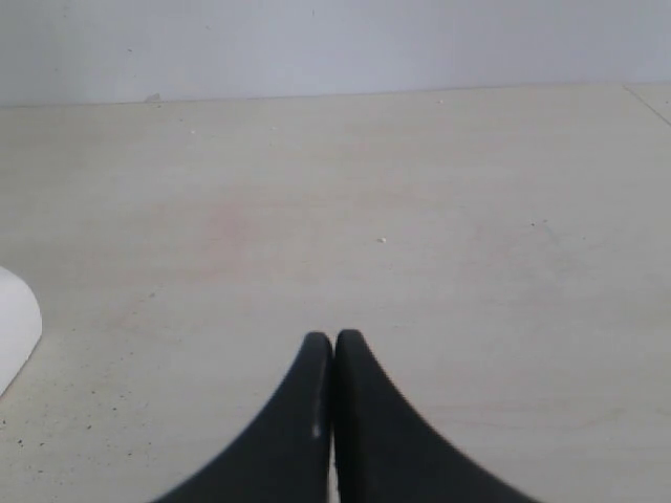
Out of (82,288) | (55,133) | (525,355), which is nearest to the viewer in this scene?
(525,355)

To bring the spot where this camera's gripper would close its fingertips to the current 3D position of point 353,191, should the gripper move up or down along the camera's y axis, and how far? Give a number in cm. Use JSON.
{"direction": "up", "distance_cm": 6.8}

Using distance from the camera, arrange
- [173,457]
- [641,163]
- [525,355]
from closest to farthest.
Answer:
1. [173,457]
2. [525,355]
3. [641,163]

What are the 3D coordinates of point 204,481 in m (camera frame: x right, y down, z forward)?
(-0.016, 0.031, 0.063)

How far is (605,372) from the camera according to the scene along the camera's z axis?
31.6cm

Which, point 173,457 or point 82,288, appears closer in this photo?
point 173,457

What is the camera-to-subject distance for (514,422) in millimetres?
292

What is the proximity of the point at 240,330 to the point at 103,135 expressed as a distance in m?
0.36

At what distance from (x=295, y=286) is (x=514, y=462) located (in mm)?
185

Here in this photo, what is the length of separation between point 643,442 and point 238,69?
555 mm

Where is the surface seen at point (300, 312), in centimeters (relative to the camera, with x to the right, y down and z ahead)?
(-2.4, 5.9, 36.5)

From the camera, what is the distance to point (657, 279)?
1.239 ft

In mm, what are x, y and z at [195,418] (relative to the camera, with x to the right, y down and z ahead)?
(-81, 111, 303)

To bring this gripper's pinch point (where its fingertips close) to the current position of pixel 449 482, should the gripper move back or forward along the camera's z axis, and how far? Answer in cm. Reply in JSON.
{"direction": "back", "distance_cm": 5.8}

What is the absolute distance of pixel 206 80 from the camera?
0.65 m

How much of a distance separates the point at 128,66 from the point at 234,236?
0.33 metres

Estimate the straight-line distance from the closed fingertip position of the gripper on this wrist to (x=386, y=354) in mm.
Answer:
221

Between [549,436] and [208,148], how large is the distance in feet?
1.41

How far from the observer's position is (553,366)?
1.054ft

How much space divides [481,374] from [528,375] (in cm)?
2.8

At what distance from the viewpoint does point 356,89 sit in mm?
657

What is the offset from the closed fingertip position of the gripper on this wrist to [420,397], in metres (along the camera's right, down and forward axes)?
(0.052, 0.068, 0.187)

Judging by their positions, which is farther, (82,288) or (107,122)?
(107,122)

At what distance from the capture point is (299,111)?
24.83 inches

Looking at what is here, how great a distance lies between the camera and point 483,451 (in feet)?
0.92

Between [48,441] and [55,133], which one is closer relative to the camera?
[48,441]

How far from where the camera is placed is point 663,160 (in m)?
0.51
